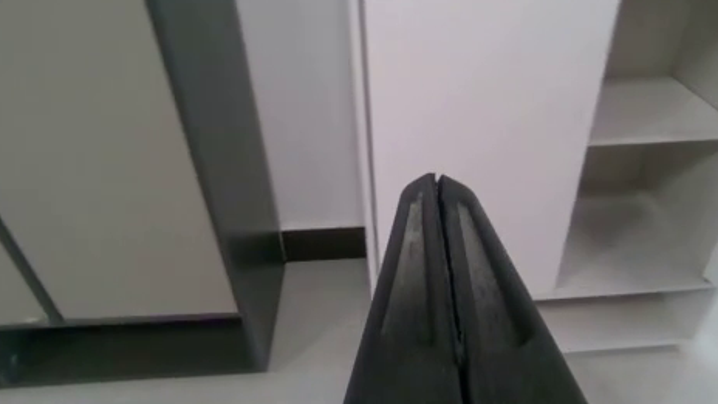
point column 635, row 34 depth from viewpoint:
72.6cm.
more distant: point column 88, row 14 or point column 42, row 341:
Point column 42, row 341.
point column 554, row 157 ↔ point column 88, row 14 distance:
48.1cm.
